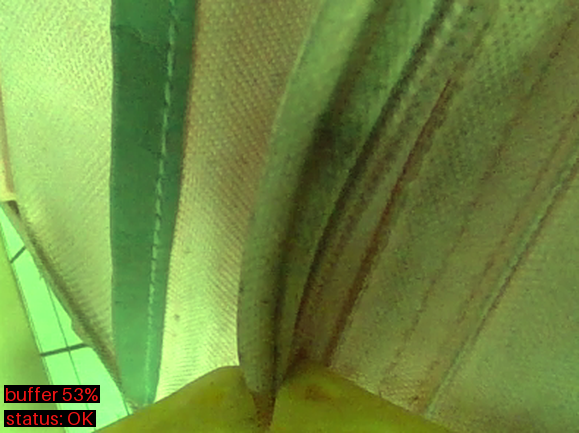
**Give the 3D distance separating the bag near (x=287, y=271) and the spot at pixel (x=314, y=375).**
1.6 centimeters.

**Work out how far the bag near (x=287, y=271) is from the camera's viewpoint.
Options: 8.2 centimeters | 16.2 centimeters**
8.2 centimeters

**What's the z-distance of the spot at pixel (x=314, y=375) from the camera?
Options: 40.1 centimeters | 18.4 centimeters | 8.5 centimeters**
8.5 centimeters

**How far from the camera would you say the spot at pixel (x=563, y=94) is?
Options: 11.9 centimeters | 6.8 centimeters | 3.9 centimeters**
6.8 centimeters

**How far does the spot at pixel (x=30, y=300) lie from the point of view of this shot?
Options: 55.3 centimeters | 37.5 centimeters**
55.3 centimeters

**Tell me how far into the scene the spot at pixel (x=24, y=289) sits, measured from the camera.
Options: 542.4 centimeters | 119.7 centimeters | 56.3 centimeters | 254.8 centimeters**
56.3 centimeters

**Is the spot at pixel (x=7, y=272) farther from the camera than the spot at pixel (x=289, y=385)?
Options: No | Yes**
Yes

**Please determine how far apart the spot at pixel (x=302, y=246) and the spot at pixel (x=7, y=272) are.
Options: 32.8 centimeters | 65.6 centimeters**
65.6 centimeters

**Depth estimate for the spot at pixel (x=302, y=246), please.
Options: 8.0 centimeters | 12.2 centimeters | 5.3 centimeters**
8.0 centimeters

